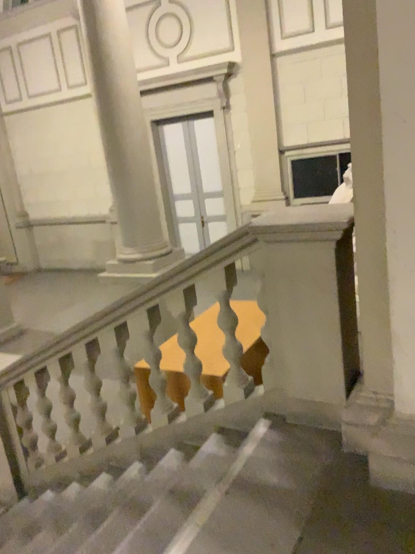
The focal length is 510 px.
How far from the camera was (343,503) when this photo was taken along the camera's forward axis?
197cm

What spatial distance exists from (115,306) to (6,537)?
1.63 metres

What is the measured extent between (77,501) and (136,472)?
419 millimetres

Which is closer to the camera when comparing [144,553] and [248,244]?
[144,553]

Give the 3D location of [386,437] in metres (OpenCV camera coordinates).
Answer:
(0.71, 0.63, 2.02)

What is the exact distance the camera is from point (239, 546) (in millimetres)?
1825

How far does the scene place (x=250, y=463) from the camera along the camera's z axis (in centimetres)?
229

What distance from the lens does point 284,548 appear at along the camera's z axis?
5.86ft

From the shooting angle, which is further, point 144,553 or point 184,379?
point 184,379

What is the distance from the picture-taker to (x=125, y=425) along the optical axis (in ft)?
11.6

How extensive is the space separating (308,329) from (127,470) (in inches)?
63.5

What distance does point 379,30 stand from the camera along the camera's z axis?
1.65 meters

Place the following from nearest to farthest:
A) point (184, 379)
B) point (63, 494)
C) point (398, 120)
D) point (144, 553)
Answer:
point (398, 120), point (144, 553), point (63, 494), point (184, 379)

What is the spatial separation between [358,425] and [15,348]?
3096 millimetres

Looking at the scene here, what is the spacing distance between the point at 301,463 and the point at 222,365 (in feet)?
5.48

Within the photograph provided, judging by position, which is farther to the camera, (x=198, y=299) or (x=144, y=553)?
(x=198, y=299)

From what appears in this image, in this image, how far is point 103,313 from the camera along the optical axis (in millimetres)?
3019

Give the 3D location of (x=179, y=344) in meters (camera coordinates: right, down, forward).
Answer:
(-0.16, 0.38, 2.85)

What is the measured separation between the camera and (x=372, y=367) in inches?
82.2

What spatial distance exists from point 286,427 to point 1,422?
2404mm

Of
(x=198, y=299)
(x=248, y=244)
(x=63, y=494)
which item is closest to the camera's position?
(x=248, y=244)

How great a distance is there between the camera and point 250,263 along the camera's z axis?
2433mm

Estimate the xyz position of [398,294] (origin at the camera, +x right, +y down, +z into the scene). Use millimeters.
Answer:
(688, 62, 1832)
